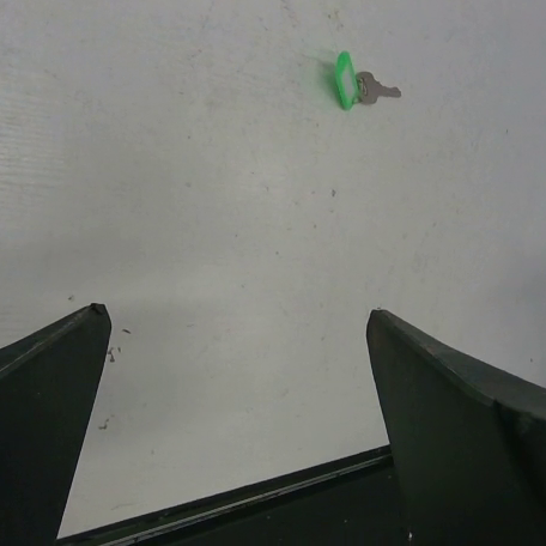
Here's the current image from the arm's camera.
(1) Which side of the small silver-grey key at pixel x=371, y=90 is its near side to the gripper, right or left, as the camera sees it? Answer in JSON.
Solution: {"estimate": "left"}
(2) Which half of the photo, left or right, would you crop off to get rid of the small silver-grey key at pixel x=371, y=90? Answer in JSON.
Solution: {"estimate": "right"}
